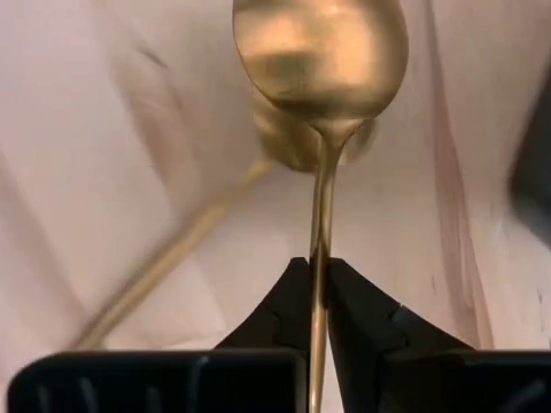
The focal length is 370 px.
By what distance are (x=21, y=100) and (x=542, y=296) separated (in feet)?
0.64

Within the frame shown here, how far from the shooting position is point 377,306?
0.07 metres

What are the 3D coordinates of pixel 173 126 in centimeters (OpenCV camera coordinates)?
(-3.1, -2.4, 11.5)

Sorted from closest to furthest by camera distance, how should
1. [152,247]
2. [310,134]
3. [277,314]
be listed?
[277,314] → [310,134] → [152,247]

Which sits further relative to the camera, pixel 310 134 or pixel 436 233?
pixel 436 233

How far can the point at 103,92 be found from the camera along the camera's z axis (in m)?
0.11

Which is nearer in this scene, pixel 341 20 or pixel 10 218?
pixel 341 20

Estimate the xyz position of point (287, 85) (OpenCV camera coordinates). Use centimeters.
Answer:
(0.3, -2.9, 8.8)

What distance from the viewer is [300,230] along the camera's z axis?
0.13 m

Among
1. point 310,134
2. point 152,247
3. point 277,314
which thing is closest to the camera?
point 277,314

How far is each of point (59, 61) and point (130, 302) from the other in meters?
0.08

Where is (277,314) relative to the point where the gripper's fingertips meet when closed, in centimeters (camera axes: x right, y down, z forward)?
(-1.4, 0.1, -3.9)

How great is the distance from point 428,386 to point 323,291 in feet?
0.17

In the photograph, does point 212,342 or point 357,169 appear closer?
point 357,169

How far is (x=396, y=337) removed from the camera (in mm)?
61

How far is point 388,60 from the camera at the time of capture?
0.09 metres

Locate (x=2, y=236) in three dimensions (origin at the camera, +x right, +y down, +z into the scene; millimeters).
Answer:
(-90, 10, 124)

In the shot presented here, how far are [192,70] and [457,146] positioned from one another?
0.286 ft

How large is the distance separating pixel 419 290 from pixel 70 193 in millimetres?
127

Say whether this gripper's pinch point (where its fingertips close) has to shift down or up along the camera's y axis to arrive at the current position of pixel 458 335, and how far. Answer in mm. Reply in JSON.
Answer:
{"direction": "down", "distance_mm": 33}

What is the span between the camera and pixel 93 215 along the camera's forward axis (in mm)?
123

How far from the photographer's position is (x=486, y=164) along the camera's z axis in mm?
123

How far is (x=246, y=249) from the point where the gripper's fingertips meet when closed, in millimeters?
32

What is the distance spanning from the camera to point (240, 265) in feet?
0.43

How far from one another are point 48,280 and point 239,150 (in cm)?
8.1

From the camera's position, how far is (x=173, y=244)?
0.13 meters

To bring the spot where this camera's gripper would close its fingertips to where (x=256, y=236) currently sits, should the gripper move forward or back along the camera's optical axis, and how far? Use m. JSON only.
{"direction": "forward", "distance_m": 0.019}
